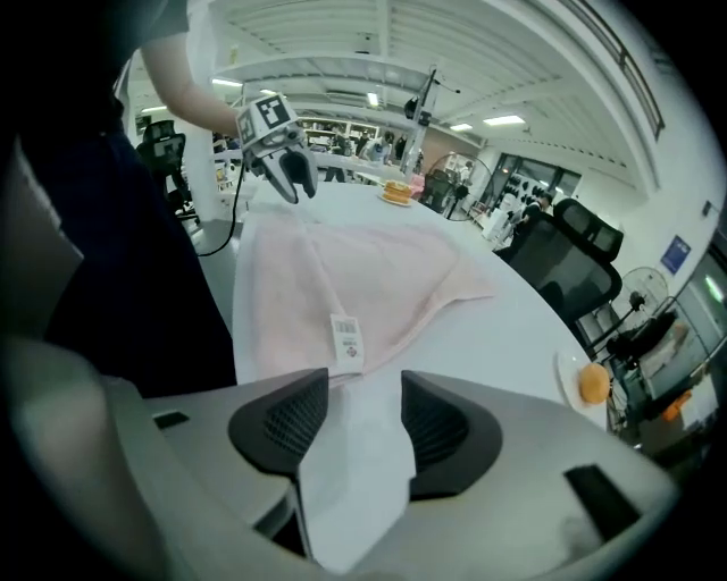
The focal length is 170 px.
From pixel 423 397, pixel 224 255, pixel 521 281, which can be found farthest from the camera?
pixel 224 255

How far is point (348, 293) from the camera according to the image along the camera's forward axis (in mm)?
235

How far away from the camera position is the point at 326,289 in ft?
0.766

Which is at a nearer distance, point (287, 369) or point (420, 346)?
point (287, 369)

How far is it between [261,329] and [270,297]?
4.8 cm

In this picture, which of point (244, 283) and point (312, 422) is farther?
point (244, 283)

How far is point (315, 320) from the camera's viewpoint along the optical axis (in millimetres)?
197

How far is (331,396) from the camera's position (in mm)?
143

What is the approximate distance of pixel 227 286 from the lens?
1.118 m

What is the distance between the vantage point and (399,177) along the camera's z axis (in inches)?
50.54

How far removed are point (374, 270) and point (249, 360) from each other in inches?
8.50

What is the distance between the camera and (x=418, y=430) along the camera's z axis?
3.16 inches

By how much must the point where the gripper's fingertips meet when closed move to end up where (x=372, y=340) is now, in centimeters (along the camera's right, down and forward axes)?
(1.5, 1.2, 8.4)

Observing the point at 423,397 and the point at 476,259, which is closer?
the point at 423,397

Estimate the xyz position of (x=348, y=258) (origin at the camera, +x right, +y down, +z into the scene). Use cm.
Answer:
(-2.9, -4.6, 29.4)

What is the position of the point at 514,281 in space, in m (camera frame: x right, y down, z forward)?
(0.418, -0.007, 0.388)

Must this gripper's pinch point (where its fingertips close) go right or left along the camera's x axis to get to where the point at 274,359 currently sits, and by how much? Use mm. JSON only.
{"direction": "left", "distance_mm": 86}

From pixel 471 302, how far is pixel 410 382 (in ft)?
0.834

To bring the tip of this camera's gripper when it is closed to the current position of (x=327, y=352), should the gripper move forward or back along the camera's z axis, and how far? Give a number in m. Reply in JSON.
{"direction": "forward", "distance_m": 0.066}

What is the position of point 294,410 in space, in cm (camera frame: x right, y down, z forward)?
(-3.6, 6.5, 7.3)

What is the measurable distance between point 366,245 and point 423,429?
0.307 meters

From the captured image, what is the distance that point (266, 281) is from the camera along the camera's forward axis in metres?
0.224

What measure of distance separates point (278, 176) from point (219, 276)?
4.581ft

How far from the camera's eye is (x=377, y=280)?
0.872 feet

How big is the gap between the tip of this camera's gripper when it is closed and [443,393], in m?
0.058

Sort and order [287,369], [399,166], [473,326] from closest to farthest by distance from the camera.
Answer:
[287,369] → [473,326] → [399,166]

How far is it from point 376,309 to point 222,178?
2.512 meters
